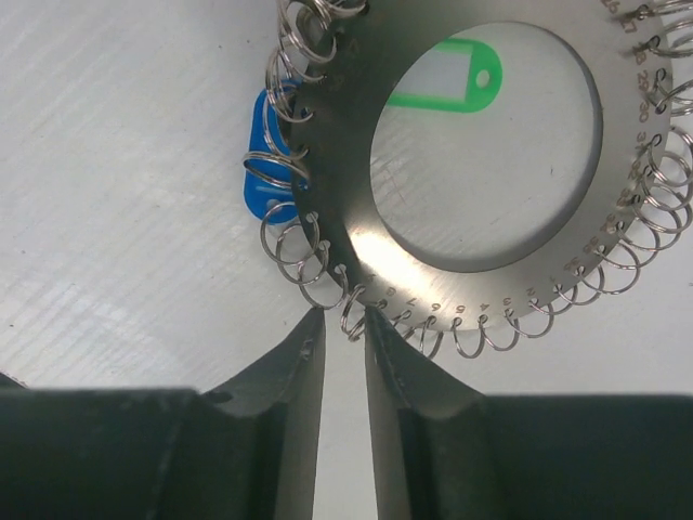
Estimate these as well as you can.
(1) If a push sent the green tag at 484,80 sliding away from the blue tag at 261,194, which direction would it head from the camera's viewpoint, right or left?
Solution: Right.
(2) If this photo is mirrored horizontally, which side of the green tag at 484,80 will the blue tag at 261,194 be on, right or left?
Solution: Right.
